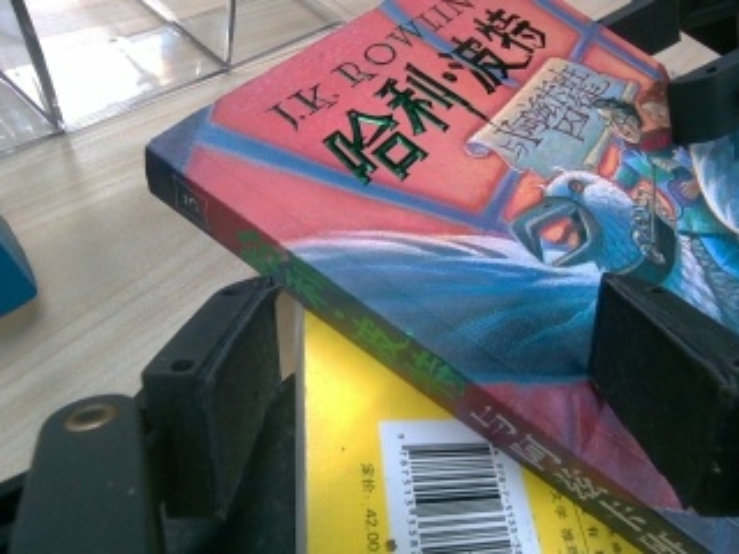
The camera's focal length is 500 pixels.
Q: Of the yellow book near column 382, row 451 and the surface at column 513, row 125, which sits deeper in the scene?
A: The more distant is the surface at column 513, row 125.
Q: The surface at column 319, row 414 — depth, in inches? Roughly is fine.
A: 4 in.
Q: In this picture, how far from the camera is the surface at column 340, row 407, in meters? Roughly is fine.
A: Around 0.10 m.
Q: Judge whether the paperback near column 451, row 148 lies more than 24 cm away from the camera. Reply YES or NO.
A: NO
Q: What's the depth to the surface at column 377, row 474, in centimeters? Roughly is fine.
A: 9 cm.
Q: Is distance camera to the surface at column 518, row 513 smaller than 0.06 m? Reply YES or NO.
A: NO
